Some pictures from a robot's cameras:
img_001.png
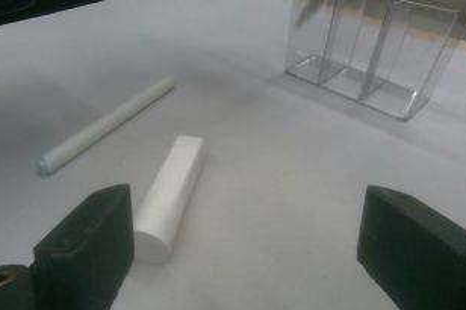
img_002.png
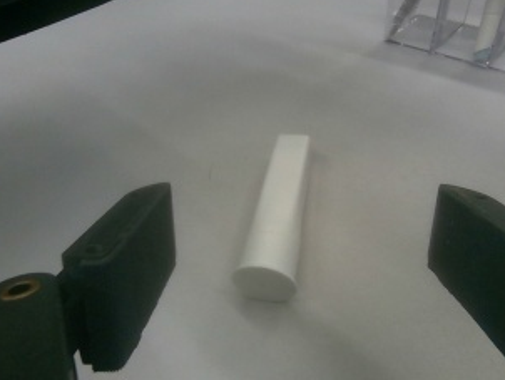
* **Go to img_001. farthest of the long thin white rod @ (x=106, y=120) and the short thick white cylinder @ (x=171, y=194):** The long thin white rod
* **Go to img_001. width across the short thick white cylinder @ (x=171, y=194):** 1 inch
